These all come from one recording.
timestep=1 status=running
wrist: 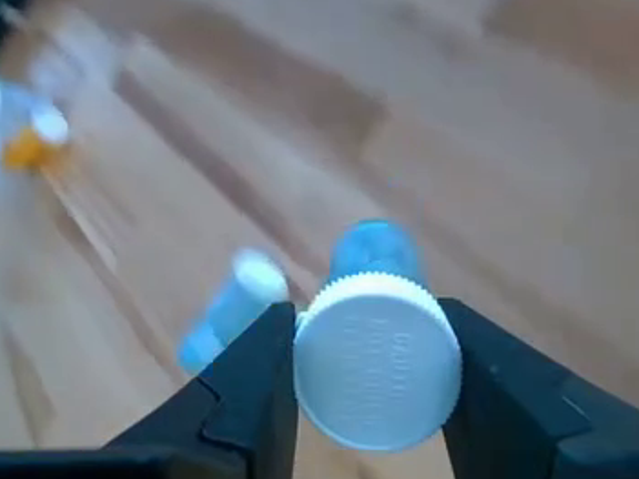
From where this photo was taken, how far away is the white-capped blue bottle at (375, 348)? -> 0.085 m
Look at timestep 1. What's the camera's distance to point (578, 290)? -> 0.208 m
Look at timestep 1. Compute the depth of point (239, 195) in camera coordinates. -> 0.317 m
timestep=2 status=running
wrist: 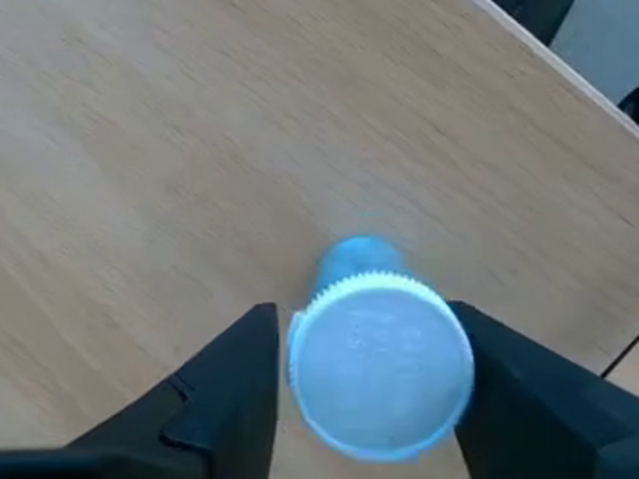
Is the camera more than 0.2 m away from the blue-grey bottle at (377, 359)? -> No
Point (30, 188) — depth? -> 0.148 m
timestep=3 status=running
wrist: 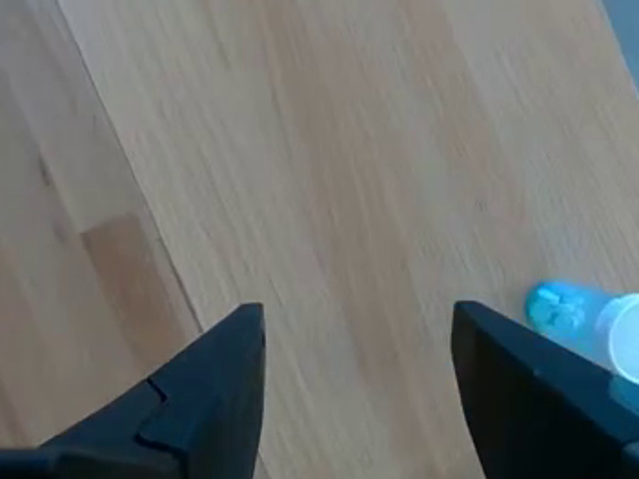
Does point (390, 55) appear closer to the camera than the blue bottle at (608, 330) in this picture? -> No
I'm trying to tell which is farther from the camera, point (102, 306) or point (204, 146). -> Point (102, 306)
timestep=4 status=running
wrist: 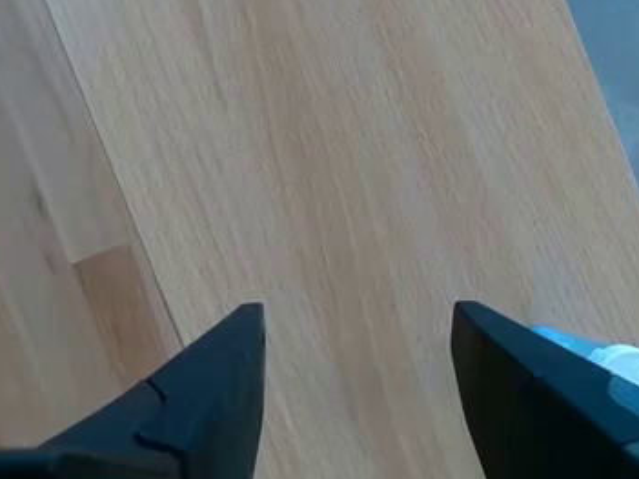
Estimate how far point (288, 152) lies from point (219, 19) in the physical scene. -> 0.059 m
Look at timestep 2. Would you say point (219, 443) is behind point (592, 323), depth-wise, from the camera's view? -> No
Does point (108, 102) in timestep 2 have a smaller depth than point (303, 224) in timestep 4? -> Yes
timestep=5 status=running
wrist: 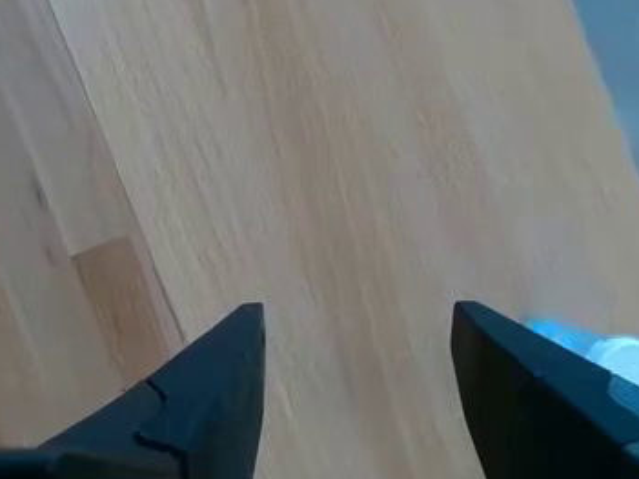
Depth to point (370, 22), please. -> 0.236 m
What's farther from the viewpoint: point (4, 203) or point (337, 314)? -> Point (4, 203)
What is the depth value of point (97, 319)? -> 0.366 m
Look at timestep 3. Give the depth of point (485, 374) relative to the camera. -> 0.091 m
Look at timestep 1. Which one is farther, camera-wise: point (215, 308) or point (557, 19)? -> Point (215, 308)
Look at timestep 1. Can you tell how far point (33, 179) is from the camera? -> 0.459 m
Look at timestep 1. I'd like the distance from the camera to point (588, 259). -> 0.208 m
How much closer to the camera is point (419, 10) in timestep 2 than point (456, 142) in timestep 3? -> 0.098 m
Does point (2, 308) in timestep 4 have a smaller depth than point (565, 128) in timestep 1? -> No
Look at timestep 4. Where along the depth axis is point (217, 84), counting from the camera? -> 0.228 m
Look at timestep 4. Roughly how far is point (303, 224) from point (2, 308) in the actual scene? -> 0.232 m
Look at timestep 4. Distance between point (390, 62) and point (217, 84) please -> 0.071 m
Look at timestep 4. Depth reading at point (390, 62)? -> 0.239 m
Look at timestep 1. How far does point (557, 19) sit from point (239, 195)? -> 0.174 m
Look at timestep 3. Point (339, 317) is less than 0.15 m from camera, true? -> No
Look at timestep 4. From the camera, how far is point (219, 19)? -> 0.231 m
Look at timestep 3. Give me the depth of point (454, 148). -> 0.236 m
